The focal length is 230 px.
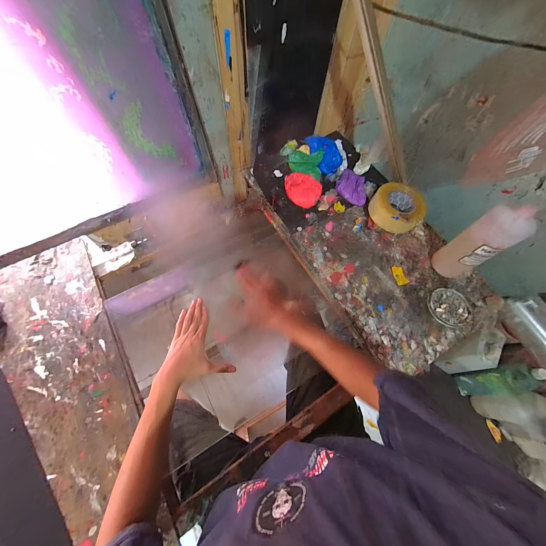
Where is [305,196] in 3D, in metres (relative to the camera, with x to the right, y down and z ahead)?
(0.097, -0.226, 0.690)

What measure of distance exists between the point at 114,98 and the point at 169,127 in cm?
9.8

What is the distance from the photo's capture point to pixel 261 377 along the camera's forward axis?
104.0 cm

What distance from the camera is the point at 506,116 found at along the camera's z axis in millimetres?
660

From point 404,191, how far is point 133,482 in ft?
2.873

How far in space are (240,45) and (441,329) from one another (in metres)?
0.797

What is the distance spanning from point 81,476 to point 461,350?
96.9 cm

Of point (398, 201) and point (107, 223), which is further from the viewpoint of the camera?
point (398, 201)

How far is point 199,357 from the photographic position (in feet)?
1.619

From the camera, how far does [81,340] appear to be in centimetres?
52.8

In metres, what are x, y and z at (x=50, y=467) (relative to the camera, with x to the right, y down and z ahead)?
(-0.414, 0.362, 0.432)

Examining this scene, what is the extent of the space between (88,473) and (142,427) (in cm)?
15.5

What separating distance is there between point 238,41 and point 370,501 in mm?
765

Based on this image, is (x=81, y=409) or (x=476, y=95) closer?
(x=81, y=409)

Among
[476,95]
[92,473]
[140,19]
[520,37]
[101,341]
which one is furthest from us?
[476,95]

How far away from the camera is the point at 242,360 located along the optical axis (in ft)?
3.448

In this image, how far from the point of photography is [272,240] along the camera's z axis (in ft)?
2.159

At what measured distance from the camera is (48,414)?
1.521ft

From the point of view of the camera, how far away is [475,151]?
77.1cm

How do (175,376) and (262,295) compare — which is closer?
(175,376)

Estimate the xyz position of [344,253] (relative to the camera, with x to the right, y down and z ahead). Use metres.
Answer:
(0.199, -0.053, 0.650)

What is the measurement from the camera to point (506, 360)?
24.69 inches

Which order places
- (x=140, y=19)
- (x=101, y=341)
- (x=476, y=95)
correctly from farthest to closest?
(x=476, y=95) > (x=101, y=341) > (x=140, y=19)
